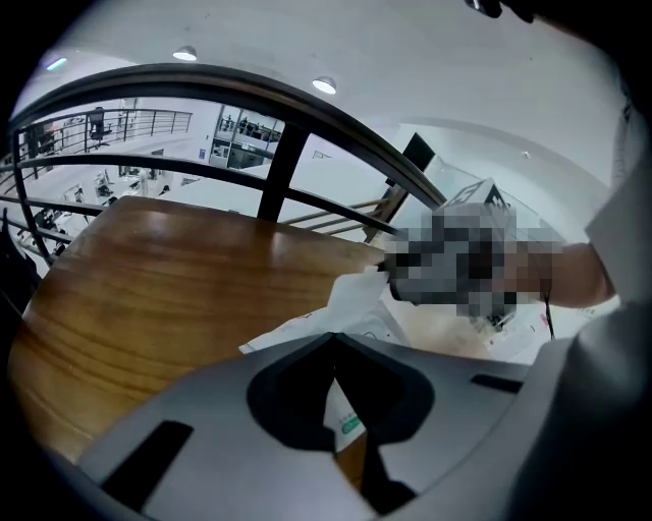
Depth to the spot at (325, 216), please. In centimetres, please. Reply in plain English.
The camera's distance to the spot at (325, 216) comes out to 208.2 centimeters.
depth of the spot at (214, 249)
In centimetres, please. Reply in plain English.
From where the picture was taken, the spot at (214, 249) is about 20.4 centimeters away.
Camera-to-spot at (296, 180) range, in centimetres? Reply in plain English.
The distance between the lens and the spot at (296, 180) is 172.0 centimeters.
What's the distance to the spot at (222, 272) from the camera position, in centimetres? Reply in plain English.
The range from the camera to the spot at (222, 272) is 18.5 centimeters.
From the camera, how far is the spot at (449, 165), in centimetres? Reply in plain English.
The spot at (449, 165) is at a depth of 285.8 centimeters.
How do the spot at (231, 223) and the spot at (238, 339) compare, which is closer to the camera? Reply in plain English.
The nearer to the camera, of the spot at (231, 223) and the spot at (238, 339), is the spot at (238, 339).
